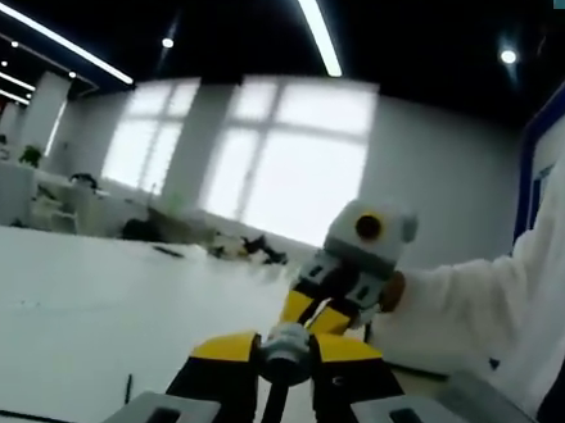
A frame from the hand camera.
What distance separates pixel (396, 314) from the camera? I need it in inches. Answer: 12.1
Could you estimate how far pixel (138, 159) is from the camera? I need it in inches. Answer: 132.9
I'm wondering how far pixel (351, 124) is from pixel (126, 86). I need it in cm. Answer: 379.0
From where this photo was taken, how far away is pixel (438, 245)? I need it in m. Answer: 2.075
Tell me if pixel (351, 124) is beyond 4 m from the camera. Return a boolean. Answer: false
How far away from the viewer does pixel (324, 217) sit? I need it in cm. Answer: 248.2
